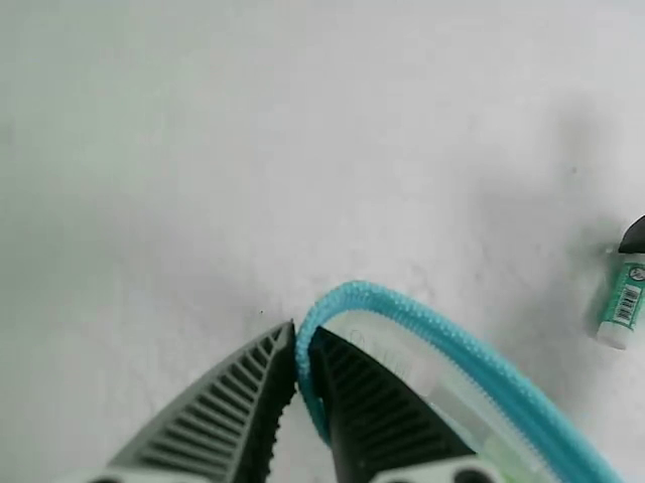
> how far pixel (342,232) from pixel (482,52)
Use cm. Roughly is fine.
about 18 centimetres
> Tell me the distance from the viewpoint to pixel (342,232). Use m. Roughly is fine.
about 0.32 metres
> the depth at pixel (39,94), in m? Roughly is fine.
about 0.33 metres
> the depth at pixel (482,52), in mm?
about 356 millimetres
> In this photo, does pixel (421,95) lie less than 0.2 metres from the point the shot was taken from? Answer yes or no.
no
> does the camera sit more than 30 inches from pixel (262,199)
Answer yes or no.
no
